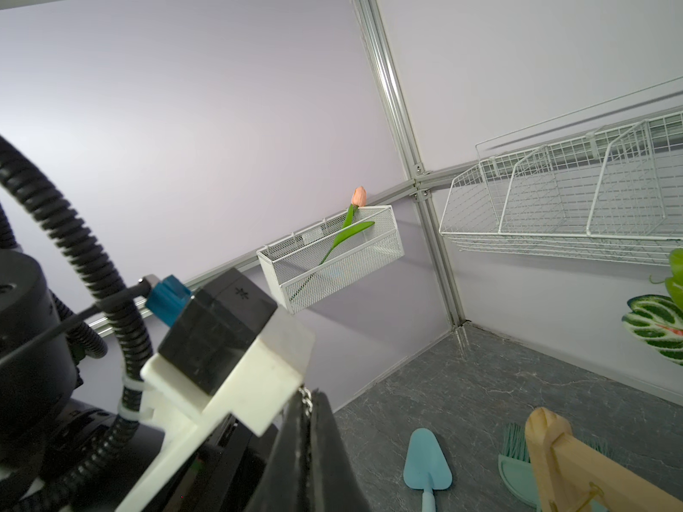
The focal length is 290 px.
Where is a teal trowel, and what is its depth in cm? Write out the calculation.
Pixel: (426, 473)
Opposite edges: (404, 480), (446, 461)
Span in the image = sqrt((446 - 404)^2 + (480 - 461)^2) = 46 px
Real span: about 7.2 cm
Depth = focal length * real span / span in the image = 290 * 7.2 / 46 = 45.4 cm
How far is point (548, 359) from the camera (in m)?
0.571
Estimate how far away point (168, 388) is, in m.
0.091
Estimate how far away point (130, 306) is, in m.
0.103
